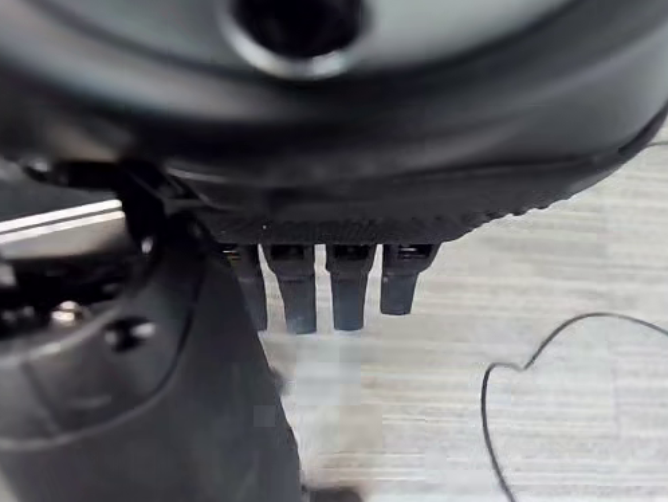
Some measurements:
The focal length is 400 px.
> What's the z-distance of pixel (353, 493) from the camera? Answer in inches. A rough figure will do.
22 in
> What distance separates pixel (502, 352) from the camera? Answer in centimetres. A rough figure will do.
65 cm
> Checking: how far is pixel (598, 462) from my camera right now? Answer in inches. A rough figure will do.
24 in
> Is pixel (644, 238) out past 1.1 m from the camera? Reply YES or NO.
NO
